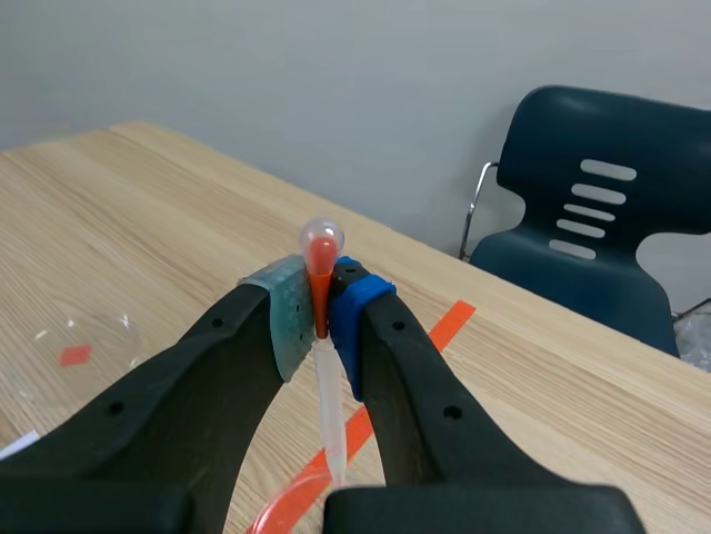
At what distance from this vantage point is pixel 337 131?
1000 mm

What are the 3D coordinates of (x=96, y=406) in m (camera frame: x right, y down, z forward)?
(-0.039, 0.021, 0.064)

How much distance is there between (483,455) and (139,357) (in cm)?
36.2

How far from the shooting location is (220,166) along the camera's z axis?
658mm

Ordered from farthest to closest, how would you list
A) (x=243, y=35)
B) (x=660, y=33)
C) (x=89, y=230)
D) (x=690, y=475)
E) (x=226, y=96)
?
(x=226, y=96)
(x=243, y=35)
(x=660, y=33)
(x=89, y=230)
(x=690, y=475)

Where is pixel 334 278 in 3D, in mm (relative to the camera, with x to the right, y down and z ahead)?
(-7, 4, 112)

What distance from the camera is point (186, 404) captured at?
0.231 ft

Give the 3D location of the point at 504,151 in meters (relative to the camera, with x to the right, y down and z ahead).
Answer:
(0.292, -0.231, 0.888)

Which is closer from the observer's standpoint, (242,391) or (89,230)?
(242,391)

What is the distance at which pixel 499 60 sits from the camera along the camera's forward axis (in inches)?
33.41

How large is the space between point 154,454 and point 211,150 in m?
0.705

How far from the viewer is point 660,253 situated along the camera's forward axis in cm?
96.8

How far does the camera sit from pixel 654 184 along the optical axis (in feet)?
2.660

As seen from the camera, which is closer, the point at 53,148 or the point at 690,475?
the point at 690,475

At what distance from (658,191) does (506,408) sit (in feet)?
2.281

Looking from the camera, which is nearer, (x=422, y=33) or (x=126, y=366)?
(x=126, y=366)

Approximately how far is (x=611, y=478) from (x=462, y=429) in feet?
1.047

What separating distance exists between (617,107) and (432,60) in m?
0.360

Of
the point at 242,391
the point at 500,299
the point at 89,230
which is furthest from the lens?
the point at 89,230

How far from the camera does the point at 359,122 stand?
3.208 feet

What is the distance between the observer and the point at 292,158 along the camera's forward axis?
1.062 meters

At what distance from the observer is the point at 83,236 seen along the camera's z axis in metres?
0.485

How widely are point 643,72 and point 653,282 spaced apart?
1.378 ft
